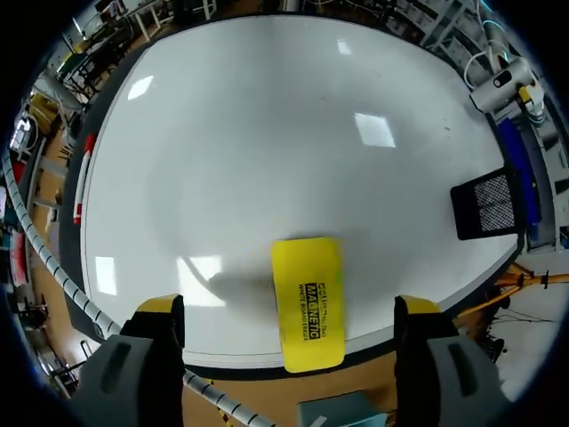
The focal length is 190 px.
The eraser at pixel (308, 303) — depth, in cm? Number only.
12
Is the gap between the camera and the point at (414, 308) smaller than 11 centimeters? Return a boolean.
True
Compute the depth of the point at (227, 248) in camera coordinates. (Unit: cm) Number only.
15
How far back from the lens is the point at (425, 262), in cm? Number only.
16
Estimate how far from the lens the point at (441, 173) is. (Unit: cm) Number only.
18
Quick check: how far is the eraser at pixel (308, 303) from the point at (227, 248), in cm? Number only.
8
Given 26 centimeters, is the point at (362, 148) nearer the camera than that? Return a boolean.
True
